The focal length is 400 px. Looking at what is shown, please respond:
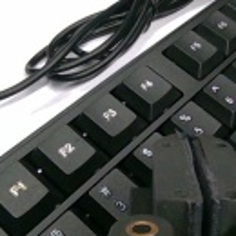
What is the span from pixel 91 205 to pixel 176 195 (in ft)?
0.146

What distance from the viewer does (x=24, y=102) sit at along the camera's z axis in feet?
0.527

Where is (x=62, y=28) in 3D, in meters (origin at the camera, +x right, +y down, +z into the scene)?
(-0.025, -0.041, 0.189)

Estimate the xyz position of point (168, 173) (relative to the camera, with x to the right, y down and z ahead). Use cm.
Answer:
(1.1, 1.2, 8.6)

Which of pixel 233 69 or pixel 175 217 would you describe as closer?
pixel 175 217

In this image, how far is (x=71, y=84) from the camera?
0.551 feet

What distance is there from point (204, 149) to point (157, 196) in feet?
0.079

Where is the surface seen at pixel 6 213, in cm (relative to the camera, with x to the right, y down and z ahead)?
(-3.1, 2.7, 11.1)

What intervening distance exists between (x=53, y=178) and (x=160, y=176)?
47mm

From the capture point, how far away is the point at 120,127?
129mm

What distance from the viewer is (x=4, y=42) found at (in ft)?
0.592

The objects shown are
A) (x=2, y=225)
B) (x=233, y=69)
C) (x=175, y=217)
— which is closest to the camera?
(x=175, y=217)

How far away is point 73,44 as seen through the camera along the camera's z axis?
0.543ft

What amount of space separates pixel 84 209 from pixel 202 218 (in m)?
0.049

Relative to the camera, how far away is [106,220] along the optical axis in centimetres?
11.4

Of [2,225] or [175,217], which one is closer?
[175,217]

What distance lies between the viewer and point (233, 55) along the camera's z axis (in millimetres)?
158

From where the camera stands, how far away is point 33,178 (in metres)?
0.117

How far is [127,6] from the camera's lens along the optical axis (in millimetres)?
187

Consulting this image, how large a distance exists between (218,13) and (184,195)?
11.3cm

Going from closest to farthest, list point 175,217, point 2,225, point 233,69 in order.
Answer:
1. point 175,217
2. point 2,225
3. point 233,69
